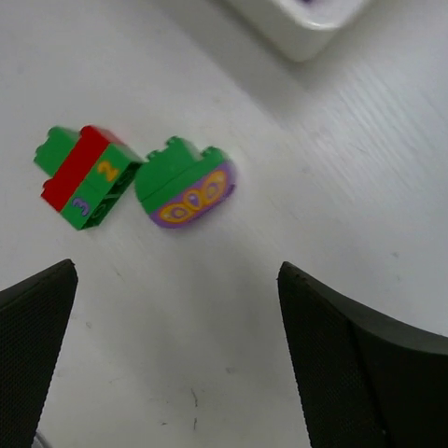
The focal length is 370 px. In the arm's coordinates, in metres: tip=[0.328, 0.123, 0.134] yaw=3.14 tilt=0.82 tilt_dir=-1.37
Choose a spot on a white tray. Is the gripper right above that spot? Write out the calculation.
White tray: pixel (301, 27)
Where the gripper would land: (217, 237)
Offset right in the image ~ 0.049 m
Offset up in the image ~ 0.104 m
Image right, in the arm's axes = (cos(yaw), sin(yaw)) = (cos(3.14), sin(3.14)) = (-1.000, 0.002)
Image up, in the arm's axes = (-sin(yaw), cos(yaw)) = (-0.002, -1.000)
Move = offset right * image right + offset up * image up = 0.049 * (-1.000, 0.002) + 0.104 * (-0.002, -1.000) = (-0.049, -0.104) m
Goal = tip + move = (0.328, 0.123) + (-0.049, -0.104) = (0.279, 0.019) m
Length of the move = sqrt((-0.049)**2 + (-0.104)**2) = 0.115 m
Lined up (within 0.02 m)? 0.115 >= 0.02, so no
